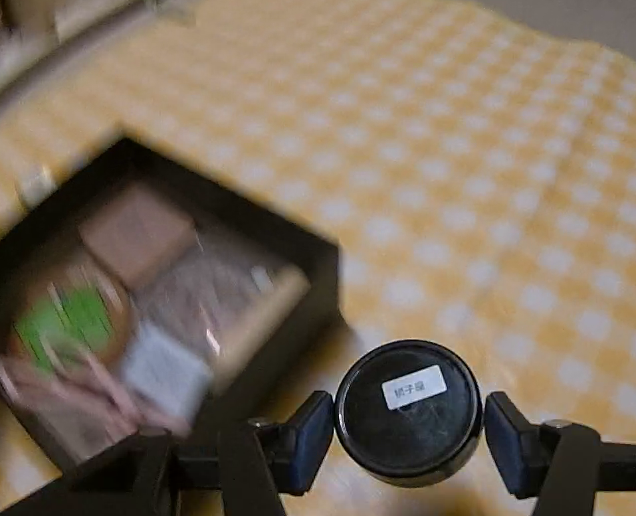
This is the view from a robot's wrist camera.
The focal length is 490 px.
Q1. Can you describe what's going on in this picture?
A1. A gripper with two dark jaws is positioned around a round black object that has a small white label on top. To the left is a black box holding an assortment of items, including something bright green and something pink. Everything is set against a yellow and white checkered cloth, and much of the view is blurry.

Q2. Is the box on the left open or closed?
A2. The box is open at the top, with its contents showing.

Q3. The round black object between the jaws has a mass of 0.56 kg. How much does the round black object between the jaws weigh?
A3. 0.56 kg

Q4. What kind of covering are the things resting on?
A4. A yellow and white checkered tablecloth.

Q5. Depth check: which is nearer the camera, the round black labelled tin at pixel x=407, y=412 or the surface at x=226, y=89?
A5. round black labelled tin at pixel x=407, y=412

